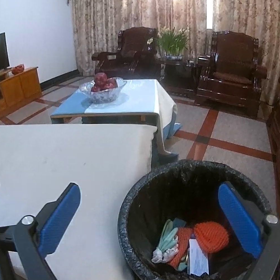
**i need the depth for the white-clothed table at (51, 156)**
540 millimeters or so.

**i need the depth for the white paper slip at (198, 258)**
367 millimeters or so.

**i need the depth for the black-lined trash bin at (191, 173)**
433 millimeters or so.

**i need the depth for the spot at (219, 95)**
1814 millimeters or so.

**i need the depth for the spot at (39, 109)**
2313 millimeters or so.

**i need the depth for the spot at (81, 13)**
2945 millimeters or so.

